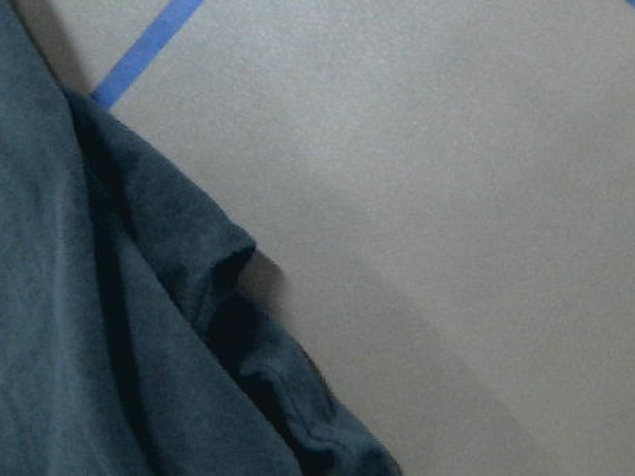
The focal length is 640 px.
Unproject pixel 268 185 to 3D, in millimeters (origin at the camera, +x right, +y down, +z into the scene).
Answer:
(-17, -18, 218)

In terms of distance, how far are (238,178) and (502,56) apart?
94 mm

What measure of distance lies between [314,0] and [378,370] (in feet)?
0.41

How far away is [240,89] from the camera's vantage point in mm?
223

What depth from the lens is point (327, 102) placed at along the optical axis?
215 millimetres

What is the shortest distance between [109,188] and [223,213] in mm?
39

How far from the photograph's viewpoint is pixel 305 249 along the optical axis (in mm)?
213

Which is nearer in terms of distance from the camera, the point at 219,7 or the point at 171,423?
the point at 171,423

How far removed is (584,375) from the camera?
7.48 inches

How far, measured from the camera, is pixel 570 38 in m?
0.20

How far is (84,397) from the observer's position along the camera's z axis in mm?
180

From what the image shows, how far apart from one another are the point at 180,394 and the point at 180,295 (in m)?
0.03

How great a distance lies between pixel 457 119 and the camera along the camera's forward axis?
205 millimetres

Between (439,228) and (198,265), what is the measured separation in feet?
0.25

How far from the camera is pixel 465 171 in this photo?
0.20 m

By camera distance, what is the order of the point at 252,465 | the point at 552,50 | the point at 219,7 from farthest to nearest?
the point at 219,7 > the point at 552,50 > the point at 252,465

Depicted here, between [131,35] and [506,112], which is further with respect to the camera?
[131,35]

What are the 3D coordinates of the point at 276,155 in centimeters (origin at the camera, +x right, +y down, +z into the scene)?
(-1.4, -2.8, 21.8)

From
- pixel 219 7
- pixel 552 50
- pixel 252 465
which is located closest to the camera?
pixel 252 465

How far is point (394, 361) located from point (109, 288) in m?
0.09

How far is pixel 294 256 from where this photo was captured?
213mm

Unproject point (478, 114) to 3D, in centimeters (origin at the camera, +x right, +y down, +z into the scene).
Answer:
(5.0, -3.9, 20.3)

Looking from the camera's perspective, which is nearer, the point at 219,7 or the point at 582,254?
the point at 582,254
